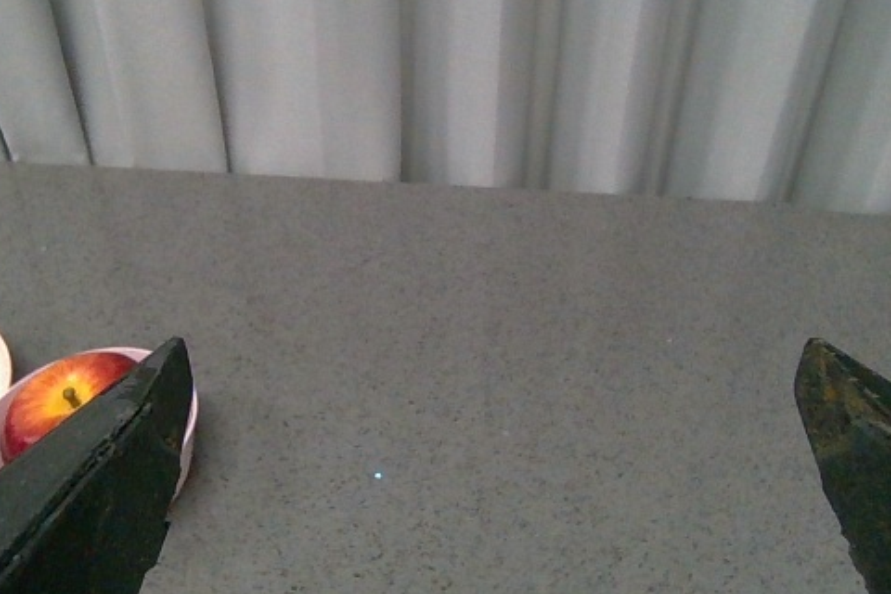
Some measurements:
I want to touch the apple. How should I move, in my own frame? Answer: Using the gripper's own axes, the move from the fingertips to the apple is 0.194 meters left, 0.216 meters down and 0.213 meters forward.
